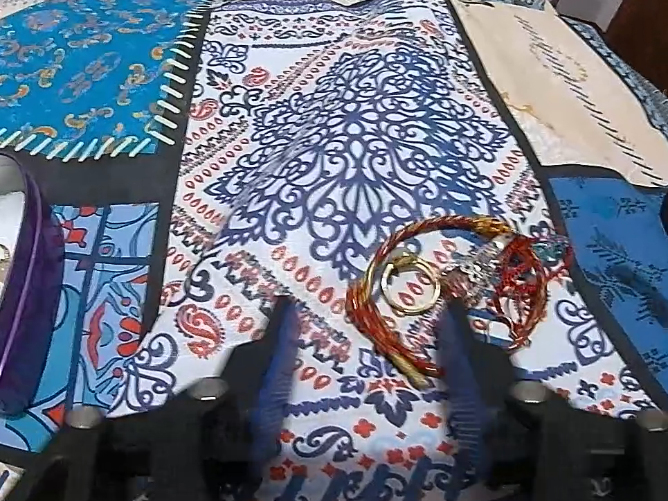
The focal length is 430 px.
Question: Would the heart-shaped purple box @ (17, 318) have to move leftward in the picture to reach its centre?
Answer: no

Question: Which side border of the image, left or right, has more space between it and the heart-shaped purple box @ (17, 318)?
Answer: right

